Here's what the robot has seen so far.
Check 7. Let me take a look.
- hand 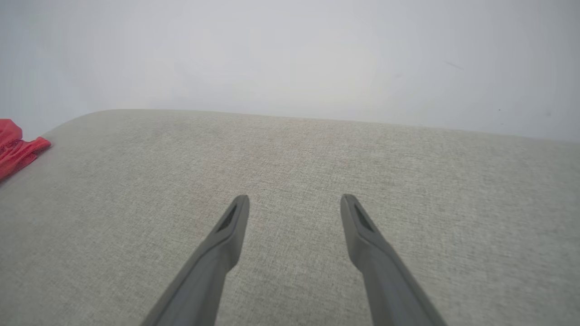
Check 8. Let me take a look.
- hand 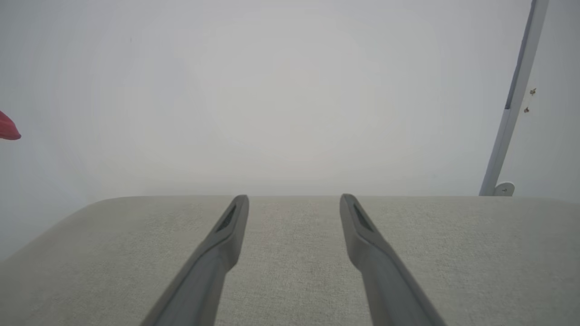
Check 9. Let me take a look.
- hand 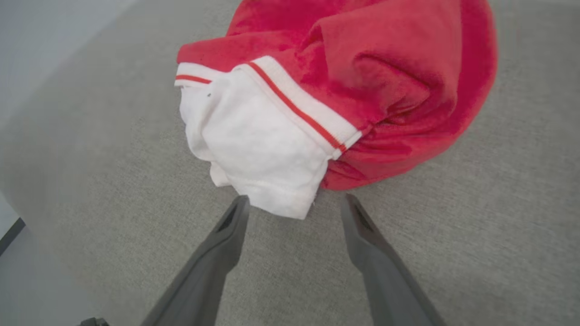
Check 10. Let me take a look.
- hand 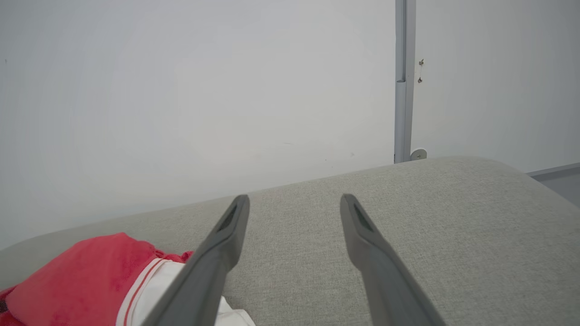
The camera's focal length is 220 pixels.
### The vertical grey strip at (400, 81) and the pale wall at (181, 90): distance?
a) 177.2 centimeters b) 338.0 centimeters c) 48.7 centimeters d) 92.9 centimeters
c

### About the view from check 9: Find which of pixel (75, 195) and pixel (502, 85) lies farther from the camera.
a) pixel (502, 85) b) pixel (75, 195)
b

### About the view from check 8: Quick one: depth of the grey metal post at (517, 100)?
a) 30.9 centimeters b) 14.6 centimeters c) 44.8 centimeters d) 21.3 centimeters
c

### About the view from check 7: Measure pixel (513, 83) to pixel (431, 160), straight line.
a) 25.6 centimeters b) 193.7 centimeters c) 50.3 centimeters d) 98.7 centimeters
a

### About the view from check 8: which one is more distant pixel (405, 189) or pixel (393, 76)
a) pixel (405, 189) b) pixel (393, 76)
a

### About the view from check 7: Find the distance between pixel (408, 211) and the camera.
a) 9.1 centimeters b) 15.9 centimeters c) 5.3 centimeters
b

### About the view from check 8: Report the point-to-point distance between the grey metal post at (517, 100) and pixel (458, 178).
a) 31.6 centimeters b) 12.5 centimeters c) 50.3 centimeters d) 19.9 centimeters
d

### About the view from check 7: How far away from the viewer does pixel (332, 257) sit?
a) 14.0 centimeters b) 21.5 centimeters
a

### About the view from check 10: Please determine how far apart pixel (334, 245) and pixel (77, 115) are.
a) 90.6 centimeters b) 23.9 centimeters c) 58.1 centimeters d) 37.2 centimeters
c

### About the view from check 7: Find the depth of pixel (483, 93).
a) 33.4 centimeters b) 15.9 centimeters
a

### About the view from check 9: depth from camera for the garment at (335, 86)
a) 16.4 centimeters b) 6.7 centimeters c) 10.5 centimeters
c

